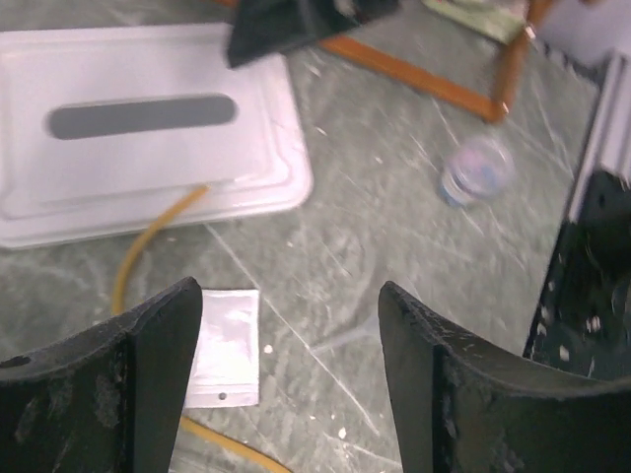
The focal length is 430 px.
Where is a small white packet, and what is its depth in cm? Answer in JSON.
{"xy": [225, 367], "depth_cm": 35.6}
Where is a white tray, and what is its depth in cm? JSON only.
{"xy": [88, 162], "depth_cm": 37.5}
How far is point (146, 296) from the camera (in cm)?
36.5
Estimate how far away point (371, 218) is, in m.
0.425
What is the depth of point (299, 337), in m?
0.378
